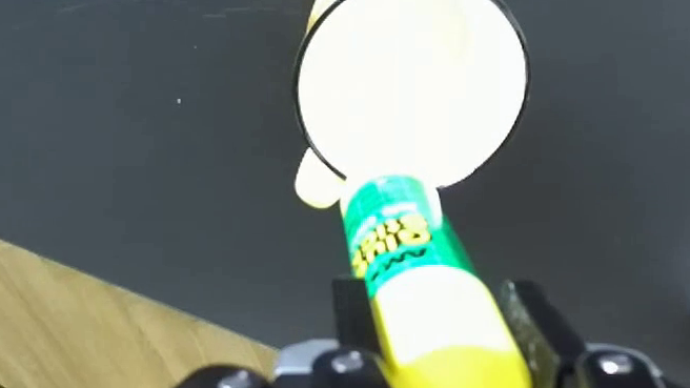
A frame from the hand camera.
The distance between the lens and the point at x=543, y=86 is 41.1 cm.
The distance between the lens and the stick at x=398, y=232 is 18.3 cm.
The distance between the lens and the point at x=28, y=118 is 41.1 cm.
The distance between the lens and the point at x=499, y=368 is 14.5 cm.
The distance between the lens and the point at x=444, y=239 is 18.3 cm.
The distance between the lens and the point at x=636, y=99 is 41.7 cm.
